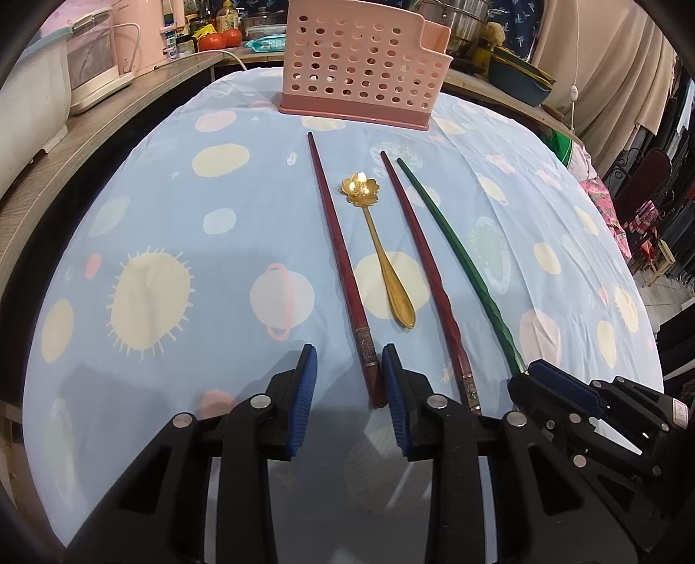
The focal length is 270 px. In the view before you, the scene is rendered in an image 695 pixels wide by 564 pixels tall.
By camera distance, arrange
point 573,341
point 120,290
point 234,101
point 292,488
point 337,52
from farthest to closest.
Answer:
point 234,101, point 337,52, point 573,341, point 120,290, point 292,488

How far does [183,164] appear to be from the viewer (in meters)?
0.188

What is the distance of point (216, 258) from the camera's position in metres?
0.144

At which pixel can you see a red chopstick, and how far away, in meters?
(342, 264), 0.153 meters

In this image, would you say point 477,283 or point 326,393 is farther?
point 477,283

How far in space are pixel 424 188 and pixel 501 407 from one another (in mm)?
174

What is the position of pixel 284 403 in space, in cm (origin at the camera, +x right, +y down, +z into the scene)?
(-2.0, 3.8, 7.6)

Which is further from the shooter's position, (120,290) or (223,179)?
(223,179)

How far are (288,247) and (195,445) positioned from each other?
121mm

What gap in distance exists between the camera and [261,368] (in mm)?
117

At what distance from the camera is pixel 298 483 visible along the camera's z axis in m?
0.091

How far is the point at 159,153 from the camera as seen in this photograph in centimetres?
19.6

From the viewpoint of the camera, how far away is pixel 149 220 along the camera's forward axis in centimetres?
15.2

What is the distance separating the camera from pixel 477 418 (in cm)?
6.9

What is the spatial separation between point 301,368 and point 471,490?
74 millimetres

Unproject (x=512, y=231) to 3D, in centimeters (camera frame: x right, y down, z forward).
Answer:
(14.3, -4.4, 19.9)

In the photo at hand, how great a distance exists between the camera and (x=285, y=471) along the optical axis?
0.093 m

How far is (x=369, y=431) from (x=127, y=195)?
25.4 cm
